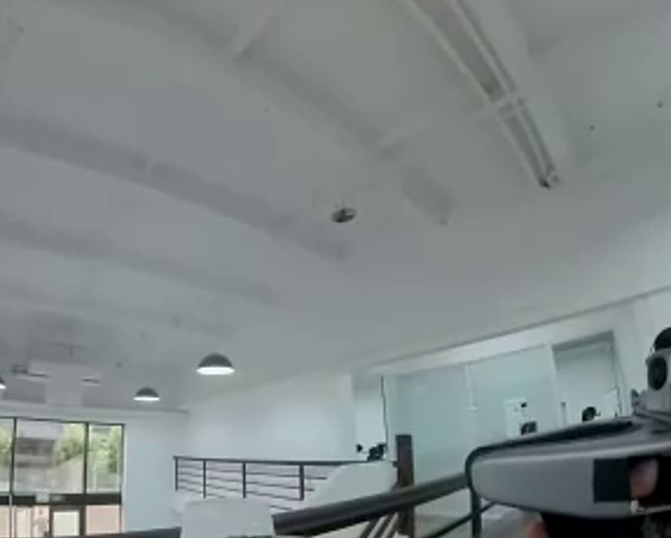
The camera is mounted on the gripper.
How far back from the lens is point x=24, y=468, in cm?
412.6 cm
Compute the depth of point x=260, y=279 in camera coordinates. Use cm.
506.4 cm
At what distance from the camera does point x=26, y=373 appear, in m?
4.337 m
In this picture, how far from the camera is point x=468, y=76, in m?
2.518 m
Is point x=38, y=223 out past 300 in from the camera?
no
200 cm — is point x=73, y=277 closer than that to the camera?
no
